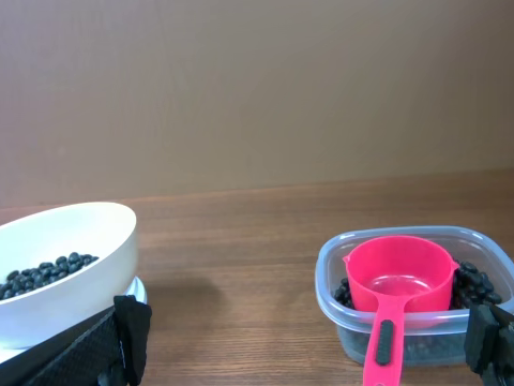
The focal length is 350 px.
The Euclidean distance from the gripper fingertips to the white bowl located at 89,228 is 38.6cm.
The Euclidean distance from the gripper fingertips to the pink scoop cup located at 401,267 is 25.2cm.
